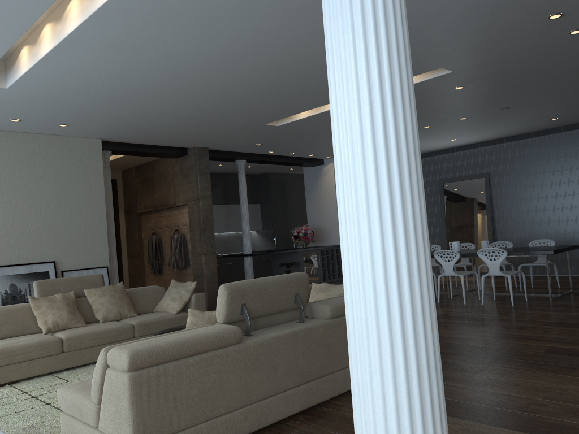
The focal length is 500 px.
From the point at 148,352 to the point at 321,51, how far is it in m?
3.43

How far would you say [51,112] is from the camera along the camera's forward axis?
20.5 feet

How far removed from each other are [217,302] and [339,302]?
0.99 meters

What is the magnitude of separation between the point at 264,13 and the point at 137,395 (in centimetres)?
296

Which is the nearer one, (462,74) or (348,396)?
(348,396)

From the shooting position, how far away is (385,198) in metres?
0.92

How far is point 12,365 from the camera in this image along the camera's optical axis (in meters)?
4.80

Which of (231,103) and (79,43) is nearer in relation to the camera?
(79,43)

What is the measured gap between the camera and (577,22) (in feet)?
15.4

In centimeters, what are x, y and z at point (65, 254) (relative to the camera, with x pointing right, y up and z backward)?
(-329, -55, -738)

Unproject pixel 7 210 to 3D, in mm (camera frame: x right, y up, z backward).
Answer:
(-3870, 89, -6884)

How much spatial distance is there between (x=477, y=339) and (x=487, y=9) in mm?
3188

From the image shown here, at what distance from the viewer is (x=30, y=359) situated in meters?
4.91

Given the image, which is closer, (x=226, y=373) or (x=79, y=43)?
(x=226, y=373)

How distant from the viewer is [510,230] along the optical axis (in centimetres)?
1080

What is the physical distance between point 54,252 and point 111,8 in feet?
15.2

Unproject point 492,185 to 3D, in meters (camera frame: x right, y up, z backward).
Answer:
(4.48, 0.69, -11.05)

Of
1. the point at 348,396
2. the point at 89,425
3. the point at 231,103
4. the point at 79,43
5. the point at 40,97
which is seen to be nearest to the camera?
the point at 89,425

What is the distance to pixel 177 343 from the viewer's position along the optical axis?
2.74 metres

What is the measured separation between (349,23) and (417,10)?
3.60 m

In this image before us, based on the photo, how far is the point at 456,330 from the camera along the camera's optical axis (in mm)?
5731

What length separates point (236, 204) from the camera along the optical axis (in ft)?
43.2

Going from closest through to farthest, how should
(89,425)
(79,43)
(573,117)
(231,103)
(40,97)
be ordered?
(89,425) → (79,43) → (40,97) → (231,103) → (573,117)
